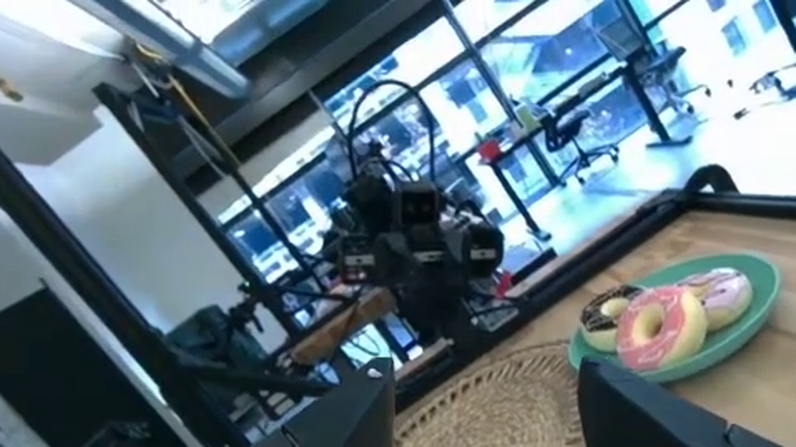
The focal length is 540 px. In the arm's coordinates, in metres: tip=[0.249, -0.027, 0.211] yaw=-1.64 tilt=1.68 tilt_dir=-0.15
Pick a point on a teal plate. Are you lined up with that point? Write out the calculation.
Teal plate: pixel (727, 339)
Going straight down, the gripper lands: below the image
Error right in the image ≈ 0.117 m
Error up in the image ≈ 0.300 m
Image right, in the arm's axes = (cos(yaw), sin(yaw)) = (cos(-1.64), sin(-1.64)) = (-0.069, -0.998)
Image up, in the arm's axes = (-sin(yaw), cos(yaw)) = (0.998, -0.069)
Move = error right · image right + error up · image up = 0.117 · (-0.069, -0.998) + 0.300 · (0.998, -0.069) = (0.291, -0.137) m
Target = tip + move = (0.249, -0.027) + (0.291, -0.137) = (0.540, -0.164) m
Length of the move = √(0.291² + (-0.137)²) = 0.322 m
Lined up (within 0.02 m)? 0.322 ≥ 0.02, so no
